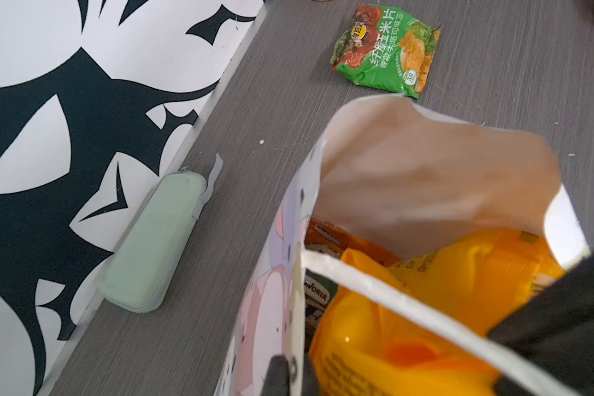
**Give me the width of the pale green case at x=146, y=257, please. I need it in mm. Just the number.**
71

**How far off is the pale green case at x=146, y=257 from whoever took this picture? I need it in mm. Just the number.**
375

